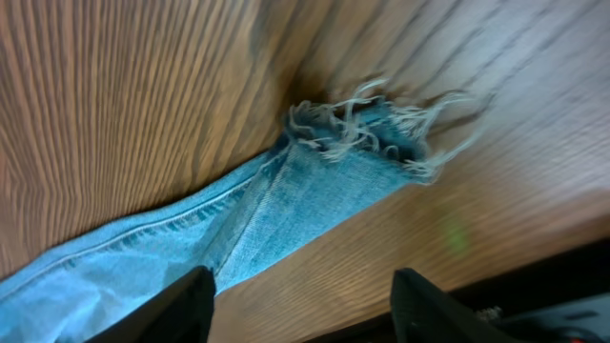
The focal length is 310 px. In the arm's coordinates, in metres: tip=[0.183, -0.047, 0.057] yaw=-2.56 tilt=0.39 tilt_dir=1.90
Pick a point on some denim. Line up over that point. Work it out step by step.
Denim: pixel (334, 167)
Going straight down, the gripper lands at: (316, 162)
Error right in the picture ≈ 0.008 m
Error up in the picture ≈ -0.003 m
Picture right, in the arm's axes = (cos(yaw), sin(yaw)) = (cos(-2.56), sin(-2.56)) = (-0.836, -0.549)
Picture up, in the arm's axes = (-sin(yaw), cos(yaw)) = (0.549, -0.836)
Move = error right · picture right + error up · picture up = 0.008 · (-0.836, -0.549) + (-0.003) · (0.549, -0.836) = (-0.008, -0.002) m
Goal = tip + move = (0.183, -0.047) + (-0.008, -0.002) = (0.175, -0.049) m
Length of the move = √((-0.008)² + (-0.002)²) = 0.008 m
Lined up already (within 0.02 m)? 0.008 < 0.02, so yes
